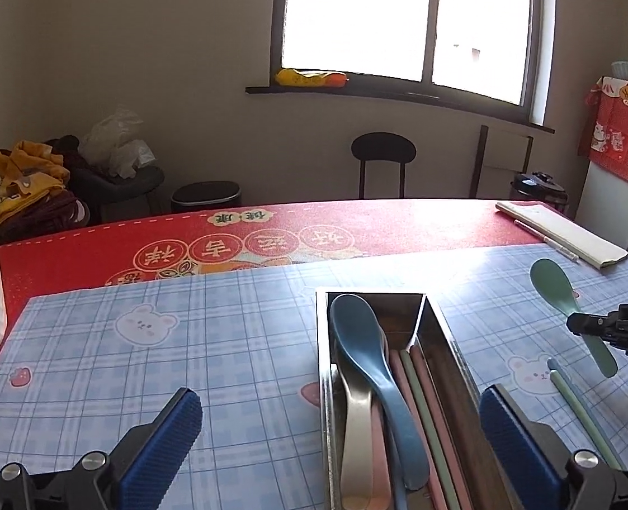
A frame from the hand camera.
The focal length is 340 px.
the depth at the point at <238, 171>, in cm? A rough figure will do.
121 cm from the camera.

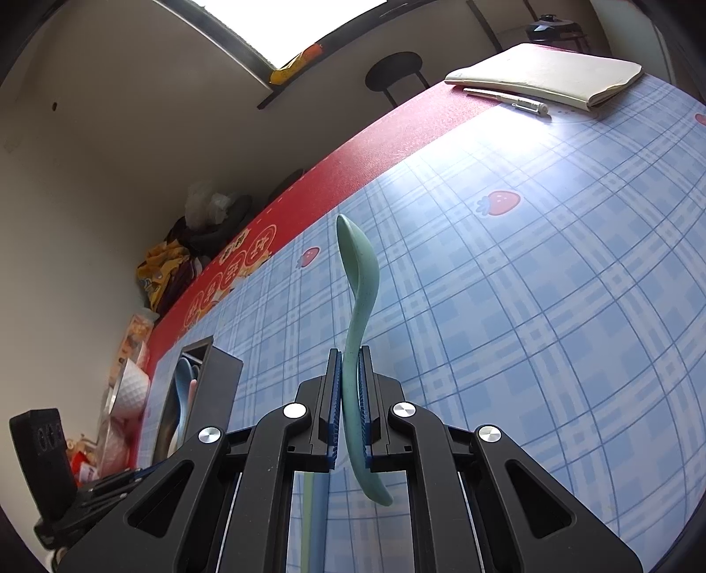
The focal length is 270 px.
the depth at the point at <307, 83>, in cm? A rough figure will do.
84 cm from the camera.

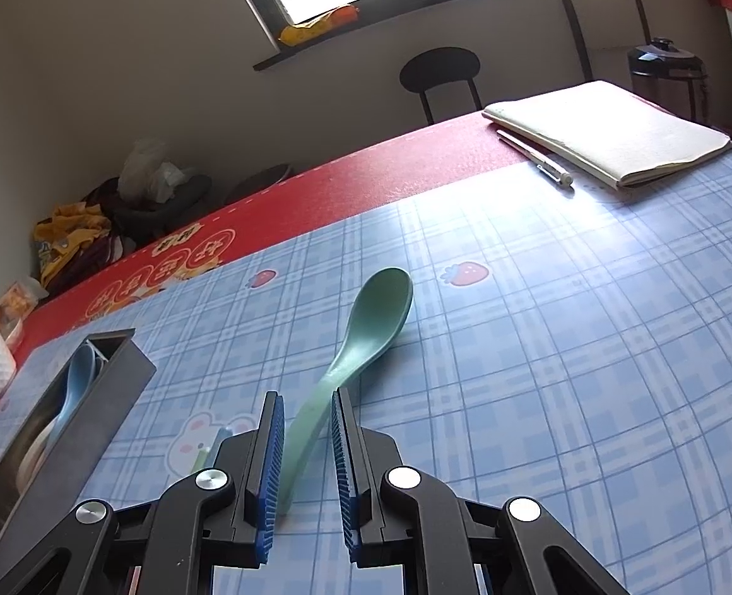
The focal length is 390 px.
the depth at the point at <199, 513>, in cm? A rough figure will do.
6 cm from the camera.

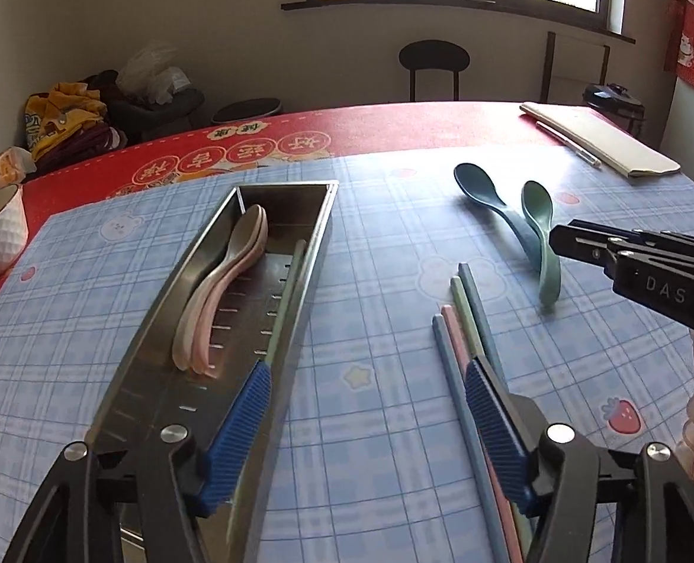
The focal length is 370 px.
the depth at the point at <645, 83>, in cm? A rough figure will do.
117 cm from the camera.

